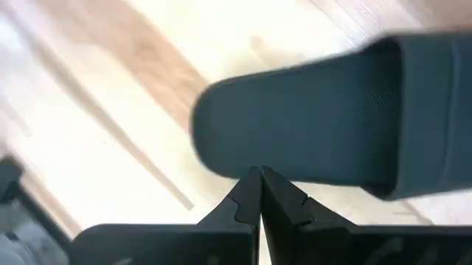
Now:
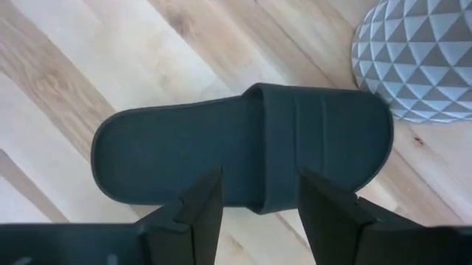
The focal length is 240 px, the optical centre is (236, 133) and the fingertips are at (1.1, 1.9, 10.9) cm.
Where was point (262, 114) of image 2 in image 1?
[399, 72]
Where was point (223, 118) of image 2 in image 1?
[336, 83]
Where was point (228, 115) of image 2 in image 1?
[343, 79]
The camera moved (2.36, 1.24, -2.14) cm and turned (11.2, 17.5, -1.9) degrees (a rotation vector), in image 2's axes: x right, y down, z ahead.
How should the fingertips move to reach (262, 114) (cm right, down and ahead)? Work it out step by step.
Same point in image 1: (399, 72)
Lens distortion: small
Corrected for the turn = (399, 72) rotated by (-11.2, -17.5, 1.9) degrees = (306, 129)
Shift in x = 306 − 262 = 44 px
Pixels from centre = 306 − 236 = 70 px
Depth = (focal length × move right − pixels from centre × move ahead) / shift = (240 × 2.36 − 70 × (-2.14)) / 44 = (566.4 − (-149.8)) / 44 = 716.2 / 44 = 16.3 cm
Right of the camera = (x − centre x) × depth / focal length = (262 − 236) × 16.3 / 240 = 1.8 cm
Down from the camera = (y − centre y) × depth / focal length = (114 − 133) × 16.3 / 240 = -1.3 cm
From the fingertips = (right, down, depth) − fingertips = (1.8, -1.3, 16.3) − (1.1, 1.9, 10.9) = (0.7, -3.2, 5.4) cm
Between the fingers? no
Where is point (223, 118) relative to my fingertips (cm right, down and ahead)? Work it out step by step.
Same point in image 1: (336, 83)
Lens distortion: small
Corrected for the turn = (336, 83) rotated by (-11.2, -17.5, 1.9) degrees = (257, 135)
Shift in x = 257 − 223 = 34 px
Pixels from centre = 257 − 236 = 21 px
Depth = (focal length × move right − pixels from centre × move ahead) / shift = (240 × 2.36 − 21 × (-2.14)) / 34 = (566.4 − (-44.94)) / 34 = 611.34 / 34 = 18.0 cm
Right of the camera = (x − centre x) × depth / focal length = (223 − 236) × 18.0 / 240 = -1.0 cm
Down from the camera = (y − centre y) × depth / focal length = (118 − 133) × 18.0 / 240 = -1.1 cm
From the fingertips = (right, down, depth) − fingertips = (-1.0, -1.1, 18.0) − (1.1, 1.9, 10.9) = (-2.1, -3.0, 7.1) cm
Between the fingers? no
